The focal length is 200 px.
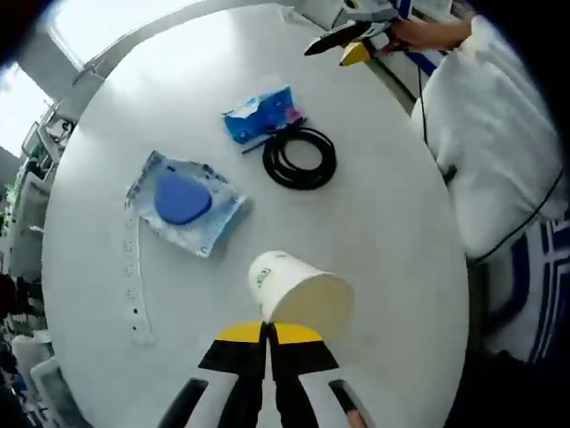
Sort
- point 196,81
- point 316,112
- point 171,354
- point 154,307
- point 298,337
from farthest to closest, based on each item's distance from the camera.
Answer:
point 196,81
point 316,112
point 154,307
point 171,354
point 298,337

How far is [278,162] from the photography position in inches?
12.62

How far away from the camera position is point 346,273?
9.22 inches

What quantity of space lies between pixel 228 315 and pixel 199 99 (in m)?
0.69

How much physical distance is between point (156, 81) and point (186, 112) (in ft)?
2.10

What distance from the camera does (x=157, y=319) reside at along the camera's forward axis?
9.54 inches

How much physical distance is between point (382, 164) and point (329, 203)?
129mm

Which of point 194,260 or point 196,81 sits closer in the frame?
point 194,260

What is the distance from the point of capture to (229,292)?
0.25 metres

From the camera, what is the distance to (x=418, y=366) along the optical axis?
15.4 cm

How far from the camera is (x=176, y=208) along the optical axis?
1.041 ft

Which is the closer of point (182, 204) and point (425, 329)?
point (425, 329)

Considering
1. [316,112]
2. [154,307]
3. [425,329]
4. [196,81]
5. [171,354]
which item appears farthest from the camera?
[196,81]

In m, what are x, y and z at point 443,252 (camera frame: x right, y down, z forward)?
(0.237, 0.052, 0.216)

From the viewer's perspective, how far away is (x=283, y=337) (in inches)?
3.27

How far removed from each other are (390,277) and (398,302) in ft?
0.12

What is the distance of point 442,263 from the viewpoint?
210mm

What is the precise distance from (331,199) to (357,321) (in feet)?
0.57

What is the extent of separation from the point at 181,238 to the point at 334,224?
0.24 metres

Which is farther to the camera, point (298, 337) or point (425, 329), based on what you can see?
point (425, 329)

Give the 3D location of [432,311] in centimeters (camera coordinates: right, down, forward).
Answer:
(20.4, 12.7, 18.5)

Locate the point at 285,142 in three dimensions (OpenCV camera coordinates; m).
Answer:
(0.000, -0.130, 0.343)

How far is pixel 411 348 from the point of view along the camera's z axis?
17.0cm
